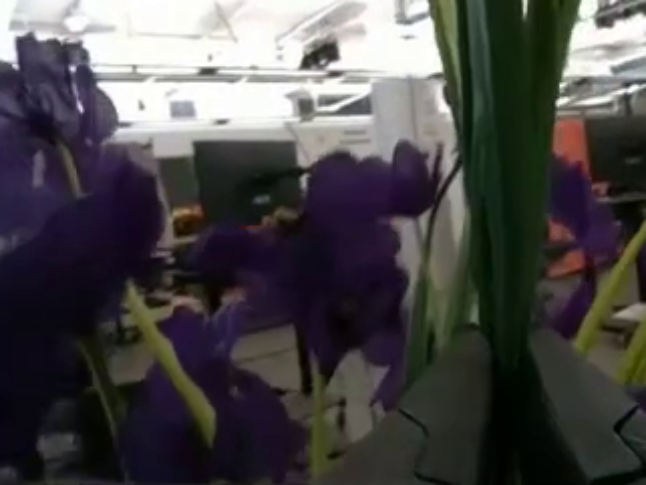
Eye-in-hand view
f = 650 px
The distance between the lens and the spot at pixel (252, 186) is 324.1 cm.
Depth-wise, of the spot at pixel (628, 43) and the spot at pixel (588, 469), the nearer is the spot at pixel (588, 469).
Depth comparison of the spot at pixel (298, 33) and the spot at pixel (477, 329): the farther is the spot at pixel (298, 33).
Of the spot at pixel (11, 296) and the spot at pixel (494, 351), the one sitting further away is the spot at pixel (11, 296).
